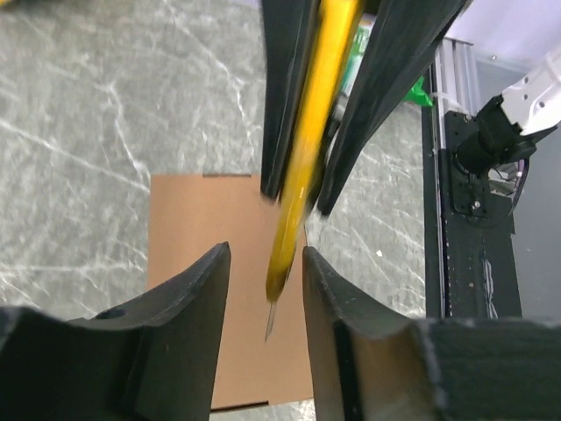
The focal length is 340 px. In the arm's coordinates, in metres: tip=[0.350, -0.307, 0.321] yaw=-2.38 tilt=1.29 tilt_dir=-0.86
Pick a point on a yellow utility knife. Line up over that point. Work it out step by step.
Yellow utility knife: pixel (339, 15)
Going straight down, the gripper lands at: (265, 253)
Offset right in the picture ≈ 0.008 m
Offset up in the picture ≈ 0.037 m
Picture right, in the arm's axes = (cos(yaw), sin(yaw)) = (cos(-2.38), sin(-2.38)) = (-0.724, -0.690)
Picture up, in the arm's axes = (-sin(yaw), cos(yaw)) = (0.690, -0.724)
Move = offset right × picture right + offset up × picture up = 0.008 × (-0.724, -0.690) + 0.037 × (0.690, -0.724) = (0.020, -0.032) m
Goal = tip + move = (0.350, -0.307) + (0.020, -0.032) = (0.370, -0.339) m
Length of the move = √(0.020² + (-0.032)²) = 0.038 m
Already lined up (within 0.02 m)? 0.038 ≥ 0.02, so no
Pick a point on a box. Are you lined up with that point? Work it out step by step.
Box: pixel (197, 210)
Going straight down, the gripper lands at: (265, 253)
Offset right in the picture ≈ -0.054 m
Offset up in the picture ≈ 0.117 m
Picture right, in the arm's axes = (cos(yaw), sin(yaw)) = (cos(-2.38), sin(-2.38)) = (-0.724, -0.690)
Picture up, in the arm's axes = (-sin(yaw), cos(yaw)) = (0.690, -0.724)
Move = offset right × picture right + offset up × picture up = -0.054 × (-0.724, -0.690) + 0.117 × (0.690, -0.724) = (0.120, -0.047) m
Goal = tip + move = (0.350, -0.307) + (0.120, -0.047) = (0.470, -0.354) m
Length of the move = √(0.120² + (-0.047)²) = 0.129 m
Lined up (within 0.02 m)? 0.129 ≥ 0.02, so no
